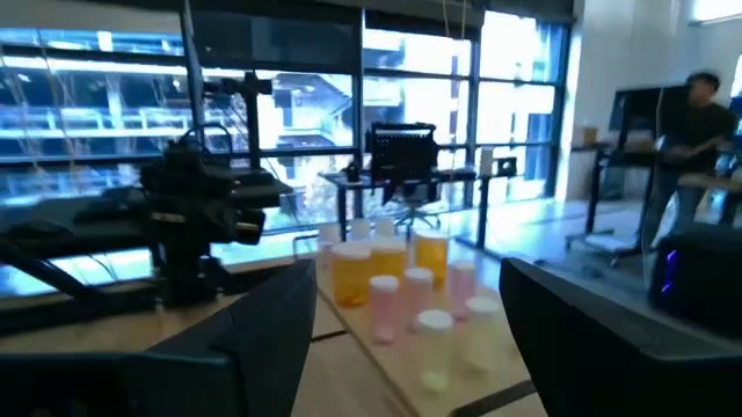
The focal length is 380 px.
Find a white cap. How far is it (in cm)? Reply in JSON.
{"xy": [434, 320], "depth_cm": 28.4}
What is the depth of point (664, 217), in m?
3.10
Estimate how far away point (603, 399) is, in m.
0.07
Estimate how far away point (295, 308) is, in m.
0.09
